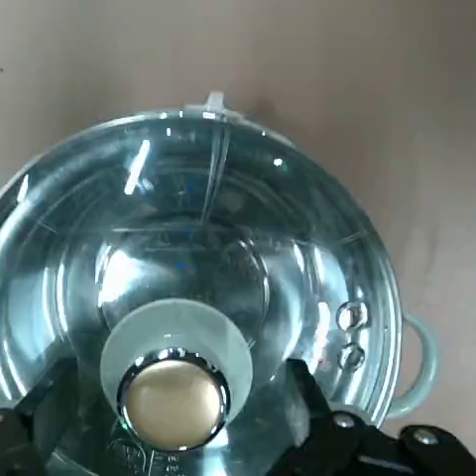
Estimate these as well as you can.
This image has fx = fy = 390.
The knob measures 2.2 inches across.
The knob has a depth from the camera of 5.2 inches.
